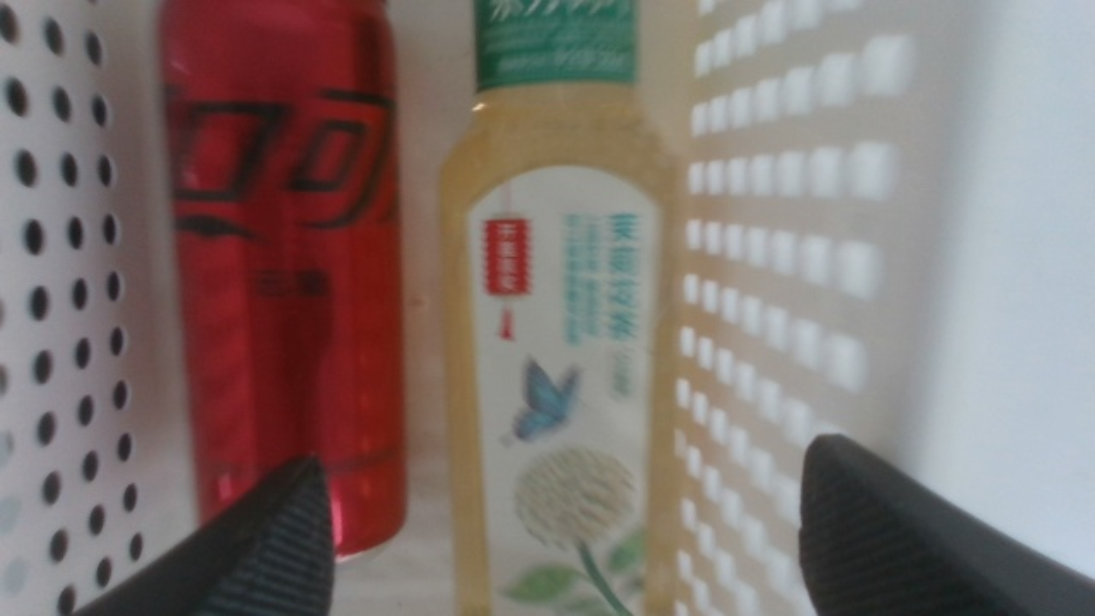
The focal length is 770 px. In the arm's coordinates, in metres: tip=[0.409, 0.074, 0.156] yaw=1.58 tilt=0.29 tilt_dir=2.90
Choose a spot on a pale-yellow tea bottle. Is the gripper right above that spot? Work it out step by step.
Pale-yellow tea bottle: pixel (556, 344)
Spot straight below the gripper: (544, 409)
Error right in the image ≈ 0.003 m
Error up in the image ≈ 0.016 m
Image right, in the arm's axes = (cos(yaw), sin(yaw)) = (cos(1.58), sin(1.58)) = (-0.009, 1.000)
Image up, in the arm's axes = (-sin(yaw), cos(yaw)) = (-1.000, -0.009)
Move = error right · image right + error up · image up = 0.003 · (-0.009, 1.000) + 0.016 · (-1.000, -0.009) = (-0.016, 0.003) m
Target = tip + move = (0.409, 0.074) + (-0.016, 0.003) = (0.393, 0.077) m
Distance to move = √((-0.016)² + 0.003²) = 0.016 m
Lined up (within 0.02 m)? 0.016 < 0.02, so yes
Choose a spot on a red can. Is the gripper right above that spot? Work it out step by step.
Red can: pixel (283, 257)
Spot straight below the gripper: (544, 409)
Error right in the image ≈ -0.059 m
Error up in the image ≈ 0.041 m
Image right, in the arm's axes = (cos(yaw), sin(yaw)) = (cos(1.58), sin(1.58)) = (-0.009, 1.000)
Image up, in the arm's axes = (-sin(yaw), cos(yaw)) = (-1.000, -0.009)
Move = error right · image right + error up · image up = -0.059 · (-0.009, 1.000) + 0.041 · (-1.000, -0.009) = (-0.040, -0.059) m
Target = tip + move = (0.409, 0.074) + (-0.040, -0.059) = (0.369, 0.015) m
Distance to move = √((-0.040)² + (-0.059)²) = 0.071 m
Lined up (within 0.02 m)? 0.071 ≥ 0.02, so no
